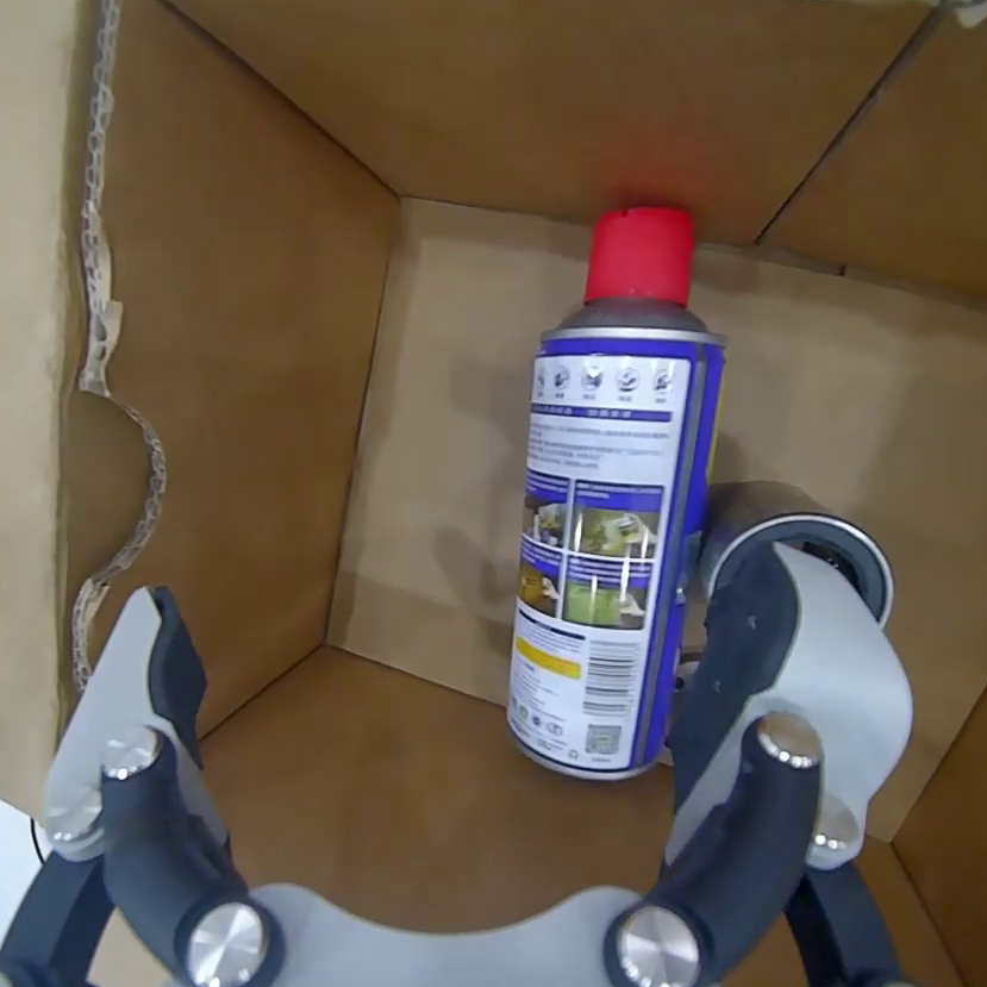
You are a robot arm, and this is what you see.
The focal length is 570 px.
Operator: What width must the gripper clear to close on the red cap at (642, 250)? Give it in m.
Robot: My estimate is 0.032 meters.
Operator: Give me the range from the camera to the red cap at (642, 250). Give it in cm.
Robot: Close to 17.3 centimeters.
